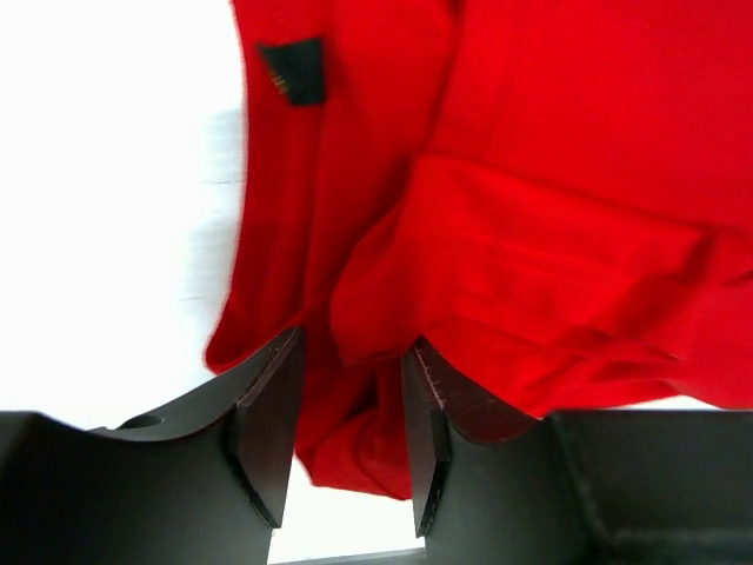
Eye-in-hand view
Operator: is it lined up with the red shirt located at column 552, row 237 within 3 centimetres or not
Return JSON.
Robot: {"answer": false}
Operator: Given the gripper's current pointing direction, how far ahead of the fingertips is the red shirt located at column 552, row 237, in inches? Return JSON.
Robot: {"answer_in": 1.0}
